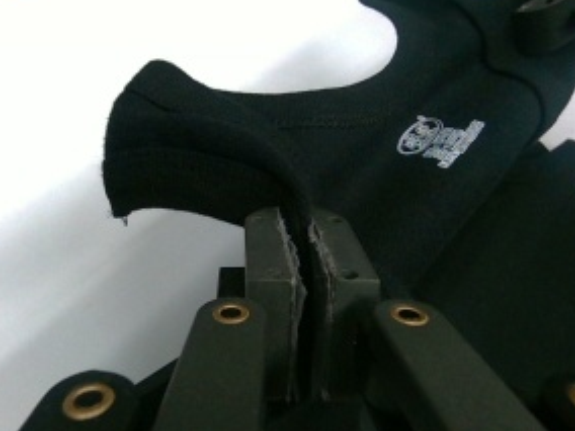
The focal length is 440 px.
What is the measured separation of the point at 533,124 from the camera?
0.184m

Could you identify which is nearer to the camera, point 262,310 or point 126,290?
point 262,310

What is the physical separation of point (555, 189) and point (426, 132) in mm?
186

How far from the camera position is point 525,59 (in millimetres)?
190

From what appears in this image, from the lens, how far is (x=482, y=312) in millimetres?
232

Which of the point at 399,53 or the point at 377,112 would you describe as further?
the point at 399,53

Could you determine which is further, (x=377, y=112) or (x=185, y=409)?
(x=377, y=112)

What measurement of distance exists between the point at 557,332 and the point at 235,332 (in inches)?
8.94

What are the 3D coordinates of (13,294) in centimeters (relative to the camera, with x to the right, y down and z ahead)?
(-12.0, 3.4, 18.2)

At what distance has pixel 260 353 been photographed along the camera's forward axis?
62mm

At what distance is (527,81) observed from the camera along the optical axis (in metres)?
0.186

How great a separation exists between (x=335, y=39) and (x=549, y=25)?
184 mm

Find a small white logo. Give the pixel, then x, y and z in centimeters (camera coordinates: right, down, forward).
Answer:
(440,136), at (5.3, -2.8, 15.8)

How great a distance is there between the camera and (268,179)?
10.6cm

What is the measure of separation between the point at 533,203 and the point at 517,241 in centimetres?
3.7

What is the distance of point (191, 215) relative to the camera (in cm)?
22.5

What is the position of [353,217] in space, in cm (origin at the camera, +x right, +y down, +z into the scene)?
(1.8, 0.1, 12.5)

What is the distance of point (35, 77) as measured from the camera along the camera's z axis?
9.63 inches
